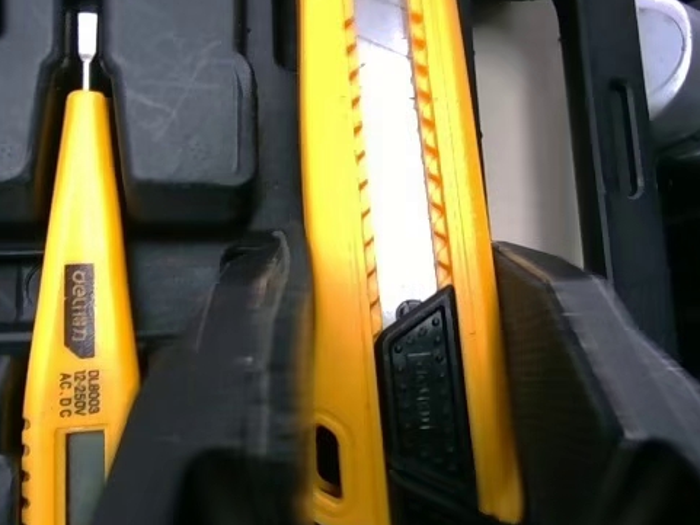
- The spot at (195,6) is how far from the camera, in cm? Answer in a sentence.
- From where the picture was taken, the spot at (195,6) is about 11.1cm away.
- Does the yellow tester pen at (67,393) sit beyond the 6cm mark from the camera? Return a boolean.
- True
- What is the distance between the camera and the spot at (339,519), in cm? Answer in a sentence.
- The distance from the camera to the spot at (339,519) is 8.7cm.
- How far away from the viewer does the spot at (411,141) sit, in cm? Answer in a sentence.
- The distance from the camera to the spot at (411,141) is 9.6cm.
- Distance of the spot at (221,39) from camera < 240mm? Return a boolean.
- True
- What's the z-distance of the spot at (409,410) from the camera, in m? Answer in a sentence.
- From the lens, the spot at (409,410) is about 0.086m away.
